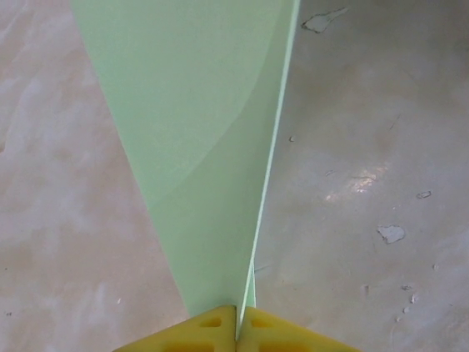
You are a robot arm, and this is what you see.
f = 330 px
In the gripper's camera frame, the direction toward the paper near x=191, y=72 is up.
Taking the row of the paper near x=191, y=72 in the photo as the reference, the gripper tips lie below it.
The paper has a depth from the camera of 12.2 cm.
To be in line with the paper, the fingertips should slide 1.7 cm left.
